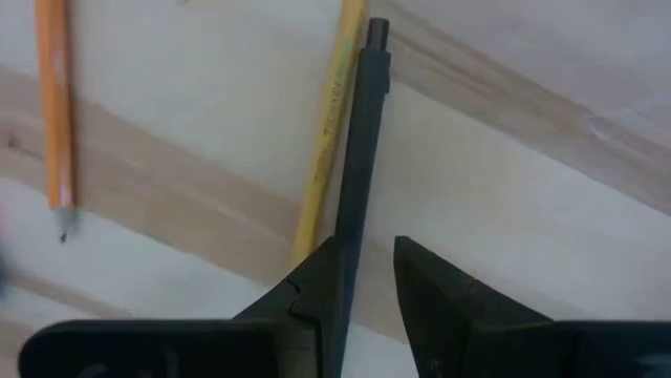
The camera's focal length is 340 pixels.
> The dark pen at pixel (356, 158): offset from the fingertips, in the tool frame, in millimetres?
4mm to the left, then 26mm up, then 17mm forward
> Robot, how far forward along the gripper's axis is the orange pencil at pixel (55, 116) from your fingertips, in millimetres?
23mm
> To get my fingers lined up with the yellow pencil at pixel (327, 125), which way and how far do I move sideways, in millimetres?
14mm to the left
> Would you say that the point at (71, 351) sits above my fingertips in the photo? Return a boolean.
false
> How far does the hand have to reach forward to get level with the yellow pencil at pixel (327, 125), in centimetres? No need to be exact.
2cm
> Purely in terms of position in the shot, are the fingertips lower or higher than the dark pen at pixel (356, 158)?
lower
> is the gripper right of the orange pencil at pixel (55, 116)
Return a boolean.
true
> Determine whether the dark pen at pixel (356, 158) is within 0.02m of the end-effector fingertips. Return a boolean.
false
